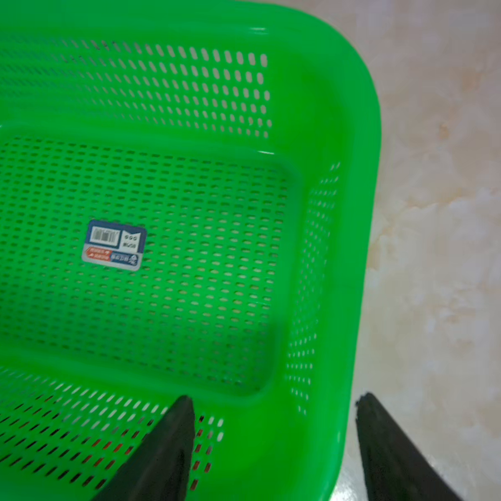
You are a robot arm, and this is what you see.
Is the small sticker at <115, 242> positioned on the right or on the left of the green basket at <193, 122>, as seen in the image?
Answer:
left
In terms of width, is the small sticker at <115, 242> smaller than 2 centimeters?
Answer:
No.
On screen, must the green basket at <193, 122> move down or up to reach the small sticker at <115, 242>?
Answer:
down
